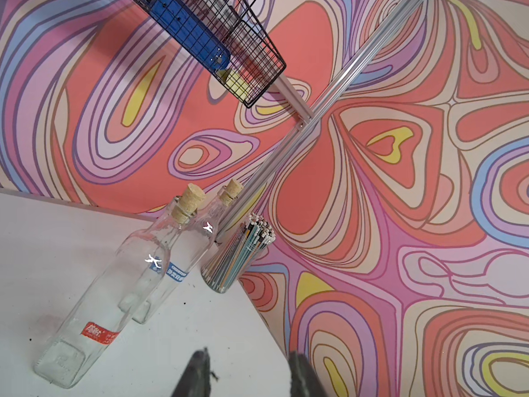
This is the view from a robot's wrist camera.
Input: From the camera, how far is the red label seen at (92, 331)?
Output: Close to 32.3 cm.
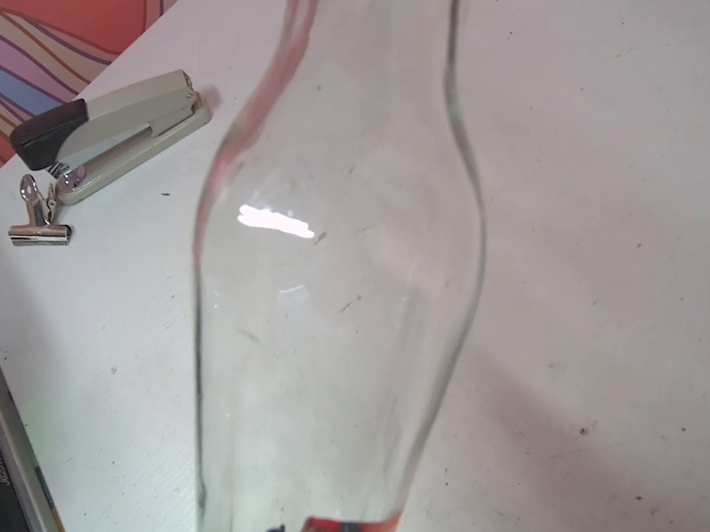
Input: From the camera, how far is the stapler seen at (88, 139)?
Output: Close to 32.7 cm.
